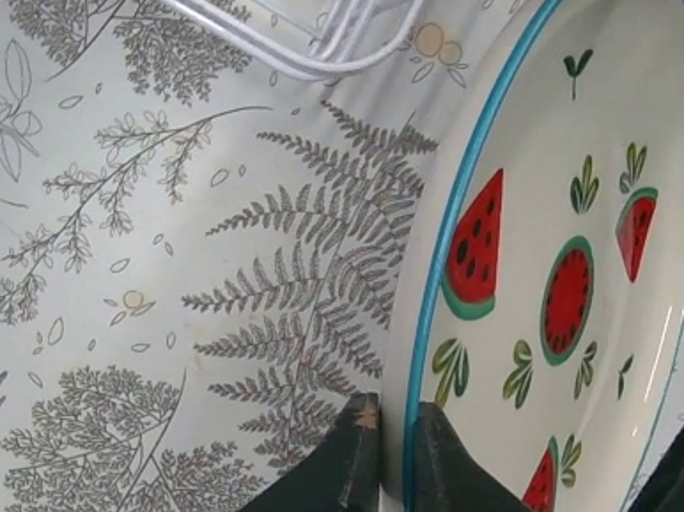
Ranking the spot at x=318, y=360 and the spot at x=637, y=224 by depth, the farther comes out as the spot at x=318, y=360.
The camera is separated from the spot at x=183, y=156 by 0.28 meters.
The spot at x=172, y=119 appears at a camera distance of 0.28 meters.
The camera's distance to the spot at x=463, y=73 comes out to 0.29 meters.
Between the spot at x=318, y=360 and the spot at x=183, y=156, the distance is 0.10 meters.
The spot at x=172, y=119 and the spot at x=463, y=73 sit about 0.12 meters from each other.
